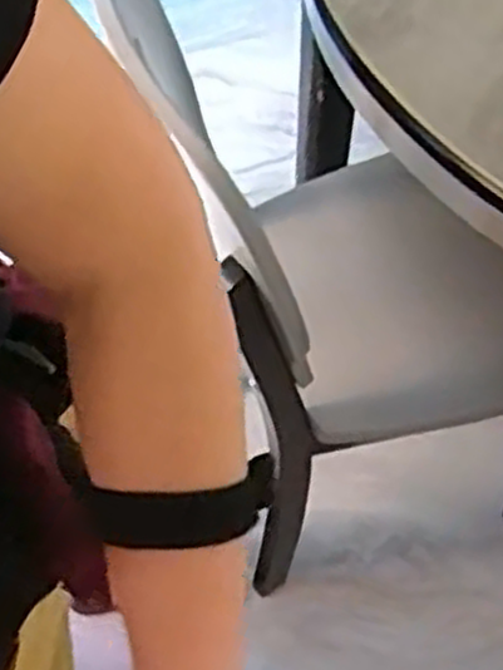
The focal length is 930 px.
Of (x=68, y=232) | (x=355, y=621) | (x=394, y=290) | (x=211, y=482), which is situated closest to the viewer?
(x=68, y=232)

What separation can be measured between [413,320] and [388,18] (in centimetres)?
37.4

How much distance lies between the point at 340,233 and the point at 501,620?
0.60m

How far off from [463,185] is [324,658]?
74.1 cm

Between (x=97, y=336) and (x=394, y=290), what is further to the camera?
(x=394, y=290)

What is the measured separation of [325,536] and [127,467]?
107.5cm

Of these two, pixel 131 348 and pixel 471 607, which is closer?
pixel 131 348

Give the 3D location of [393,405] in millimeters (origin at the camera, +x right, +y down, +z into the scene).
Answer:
(166, 83, 1084)

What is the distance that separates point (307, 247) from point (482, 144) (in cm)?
40.8

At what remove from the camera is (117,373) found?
1.072 ft

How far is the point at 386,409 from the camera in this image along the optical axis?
108.6cm

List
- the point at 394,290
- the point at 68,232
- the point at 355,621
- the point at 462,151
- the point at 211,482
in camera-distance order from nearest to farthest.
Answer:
the point at 68,232 → the point at 211,482 → the point at 462,151 → the point at 394,290 → the point at 355,621

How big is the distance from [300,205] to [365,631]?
1.968ft

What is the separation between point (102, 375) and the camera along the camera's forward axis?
33.0 centimetres

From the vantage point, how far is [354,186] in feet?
4.08

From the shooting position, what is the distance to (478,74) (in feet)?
2.90

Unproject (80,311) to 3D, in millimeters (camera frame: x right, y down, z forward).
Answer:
(-57, -8, 320)

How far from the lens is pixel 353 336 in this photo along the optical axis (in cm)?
114.4

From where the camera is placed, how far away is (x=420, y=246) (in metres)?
1.15

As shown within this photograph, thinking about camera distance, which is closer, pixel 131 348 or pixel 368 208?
pixel 131 348

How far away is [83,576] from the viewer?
0.42m

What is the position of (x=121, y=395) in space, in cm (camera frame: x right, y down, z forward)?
(-4.5, 2.1, 33.1)

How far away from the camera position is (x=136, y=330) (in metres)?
0.31
